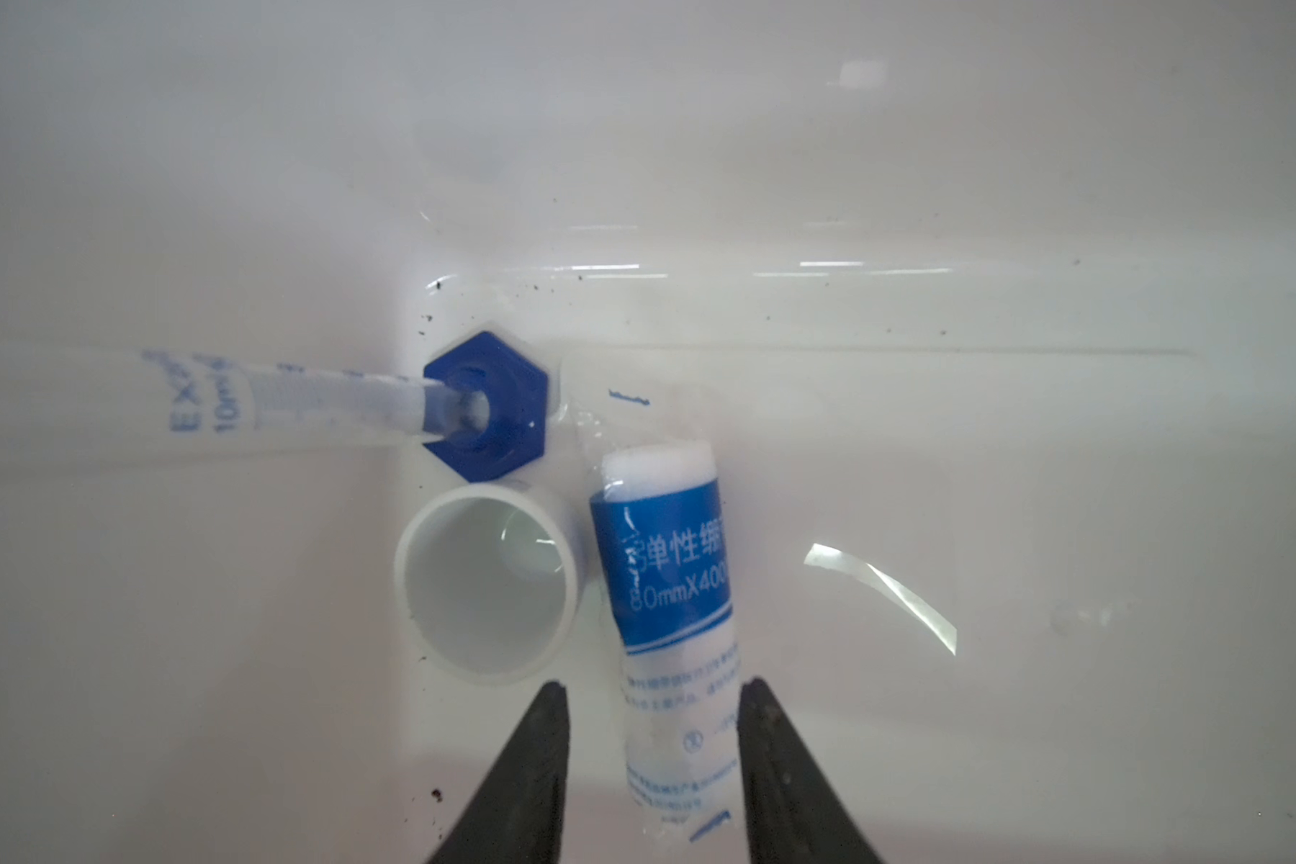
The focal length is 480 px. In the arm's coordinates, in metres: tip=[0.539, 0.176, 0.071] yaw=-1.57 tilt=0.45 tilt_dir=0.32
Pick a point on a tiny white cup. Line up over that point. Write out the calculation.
Tiny white cup: at (492, 637)
Going straight down, the gripper lands at: (656, 658)
Offset right in the picture ≈ -0.041 m
Offset up in the picture ≈ 0.002 m
Picture right, in the arm's axes = (cos(yaw), sin(yaw)) = (cos(-1.57), sin(-1.57)) = (0.001, -1.000)
Picture up, in the arm's axes = (-sin(yaw), cos(yaw)) = (1.000, 0.001)
Move = offset right × picture right + offset up × picture up = -0.041 × (0.001, -1.000) + 0.002 × (1.000, 0.001) = (0.002, 0.041) m
New position = tip + move = (0.539, 0.176) + (0.002, 0.041) = (0.541, 0.217) m
Length of the move = √(0.002² + 0.041²) = 0.041 m
Lined up before the move (within 0.02 m)? 0.041 ≥ 0.02, so no
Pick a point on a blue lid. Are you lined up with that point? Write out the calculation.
Blue lid: at (482, 364)
Going straight down, the gripper lands at: (656, 658)
Offset right in the picture ≈ -0.054 m
Offset up in the picture ≈ 0.068 m
Picture right, in the arm's axes = (cos(yaw), sin(yaw)) = (cos(-1.57), sin(-1.57)) = (0.001, -1.000)
Picture up, in the arm's axes = (-sin(yaw), cos(yaw)) = (1.000, 0.001)
Move = offset right × picture right + offset up × picture up = -0.054 × (0.001, -1.000) + 0.068 × (1.000, 0.001) = (0.068, 0.054) m
New position = tip + move = (0.539, 0.176) + (0.068, 0.054) = (0.607, 0.230) m
Length of the move = √(0.068² + 0.054²) = 0.087 m
Lined up (within 0.02 m)? 0.087 ≥ 0.02, so no
